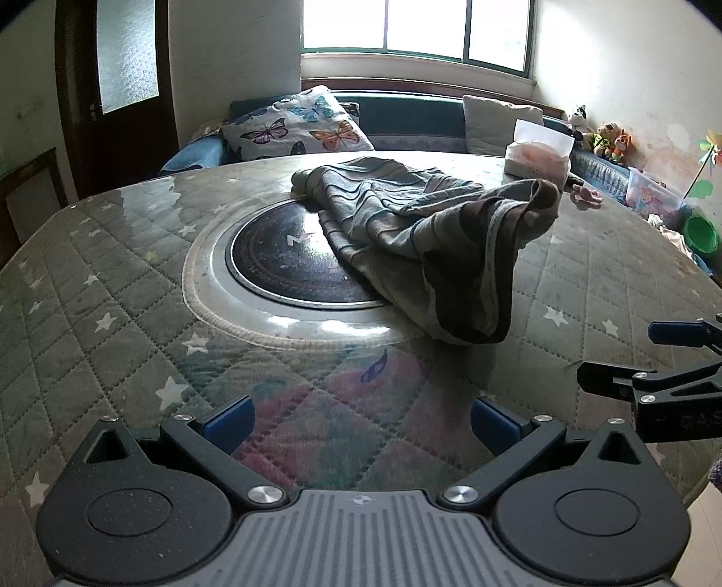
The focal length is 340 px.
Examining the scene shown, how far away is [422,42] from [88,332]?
9.791ft

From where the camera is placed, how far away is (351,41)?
1975 mm

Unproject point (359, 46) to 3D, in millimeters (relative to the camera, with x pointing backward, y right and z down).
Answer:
(-2010, -42, -2122)

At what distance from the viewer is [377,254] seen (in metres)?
0.288

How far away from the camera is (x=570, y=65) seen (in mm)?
1735

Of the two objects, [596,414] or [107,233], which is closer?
[596,414]

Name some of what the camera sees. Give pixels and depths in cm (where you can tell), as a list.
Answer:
- crumpled striped garment (406, 226)
- door (122, 90): 149.4 cm
- butterfly cushion (298, 127): 138.7 cm
- quilted table (113, 280): 28.0 cm
- round dark hotplate (280, 258): 30.8 cm

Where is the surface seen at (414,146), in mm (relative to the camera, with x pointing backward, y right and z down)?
(-1808, 290, -1016)

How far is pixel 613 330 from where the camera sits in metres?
0.240

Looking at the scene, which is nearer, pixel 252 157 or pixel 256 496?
pixel 256 496

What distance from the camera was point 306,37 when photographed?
1885mm

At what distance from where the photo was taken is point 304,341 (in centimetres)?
22.2

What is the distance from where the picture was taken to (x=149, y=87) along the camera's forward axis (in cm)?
153.1

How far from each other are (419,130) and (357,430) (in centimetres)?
199.8

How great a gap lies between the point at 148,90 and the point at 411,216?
2459 millimetres

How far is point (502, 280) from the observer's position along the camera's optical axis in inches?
7.06

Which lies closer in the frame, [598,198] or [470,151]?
[598,198]

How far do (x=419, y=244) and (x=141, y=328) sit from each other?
0.230 meters
